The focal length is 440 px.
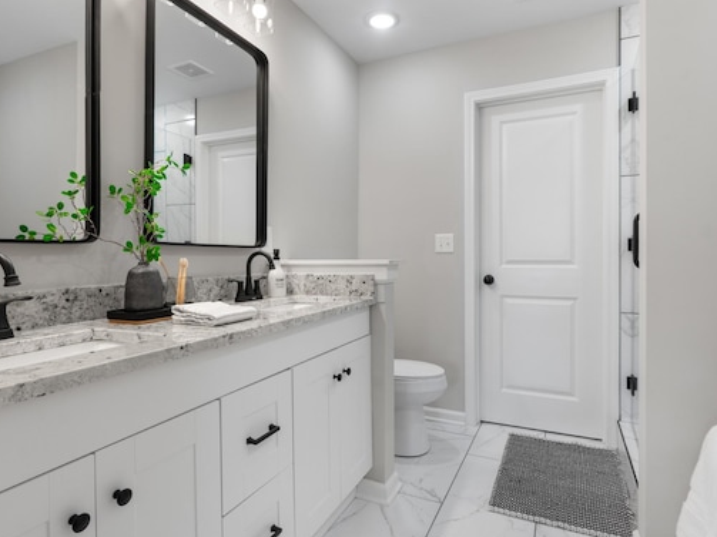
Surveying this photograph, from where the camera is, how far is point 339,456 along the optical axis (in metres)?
1.65

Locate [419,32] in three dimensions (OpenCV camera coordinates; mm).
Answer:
(364, -1412, 2597)

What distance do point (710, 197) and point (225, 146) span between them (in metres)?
1.74

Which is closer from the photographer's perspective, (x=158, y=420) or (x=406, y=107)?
(x=158, y=420)

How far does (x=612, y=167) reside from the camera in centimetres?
241

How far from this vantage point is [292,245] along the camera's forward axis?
232cm

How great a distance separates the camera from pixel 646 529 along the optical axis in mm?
1463

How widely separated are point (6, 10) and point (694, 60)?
1960 mm

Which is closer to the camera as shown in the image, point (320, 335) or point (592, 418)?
point (320, 335)

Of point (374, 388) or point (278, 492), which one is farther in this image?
point (374, 388)

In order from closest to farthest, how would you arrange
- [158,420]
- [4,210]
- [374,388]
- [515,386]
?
[158,420]
[4,210]
[374,388]
[515,386]

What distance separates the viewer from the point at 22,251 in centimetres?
117

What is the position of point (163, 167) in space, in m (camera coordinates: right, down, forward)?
(-0.65, -0.34, 1.46)

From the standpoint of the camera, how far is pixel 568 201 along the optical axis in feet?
8.46

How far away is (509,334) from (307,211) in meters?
1.45

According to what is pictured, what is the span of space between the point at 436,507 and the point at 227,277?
1.31m

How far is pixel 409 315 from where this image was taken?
2882mm

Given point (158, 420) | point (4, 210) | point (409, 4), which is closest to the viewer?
point (158, 420)

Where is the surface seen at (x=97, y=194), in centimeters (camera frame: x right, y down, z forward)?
(-80, -23, 134)

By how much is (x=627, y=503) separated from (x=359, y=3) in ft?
8.80

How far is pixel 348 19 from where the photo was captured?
8.05ft

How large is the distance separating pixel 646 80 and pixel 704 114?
195 millimetres

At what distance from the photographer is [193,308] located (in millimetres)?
1273
